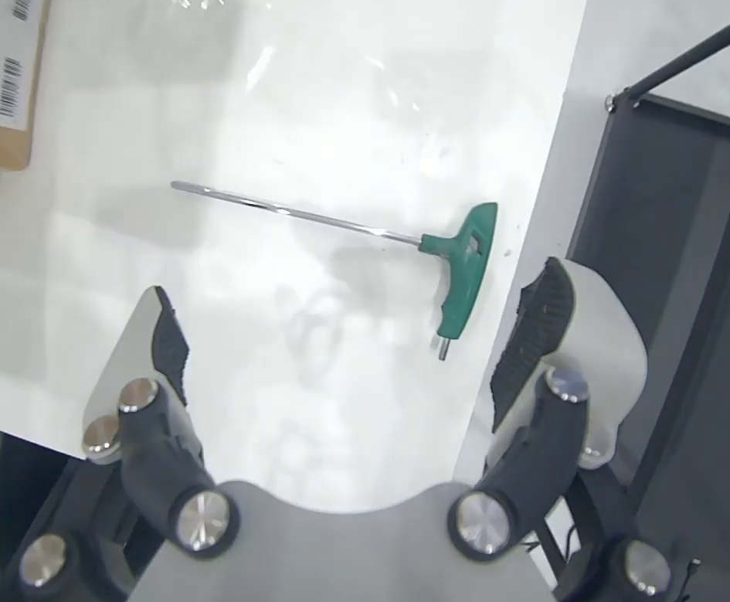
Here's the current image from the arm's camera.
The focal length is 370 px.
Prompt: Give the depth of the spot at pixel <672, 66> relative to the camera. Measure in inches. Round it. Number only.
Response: 20

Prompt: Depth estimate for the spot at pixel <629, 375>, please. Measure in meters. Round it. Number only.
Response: 0.08

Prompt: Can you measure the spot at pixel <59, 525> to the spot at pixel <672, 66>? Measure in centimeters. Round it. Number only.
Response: 80

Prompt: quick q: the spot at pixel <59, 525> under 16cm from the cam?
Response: Yes

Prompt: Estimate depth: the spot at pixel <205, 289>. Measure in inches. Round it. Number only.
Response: 9

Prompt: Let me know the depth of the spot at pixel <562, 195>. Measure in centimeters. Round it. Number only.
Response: 75

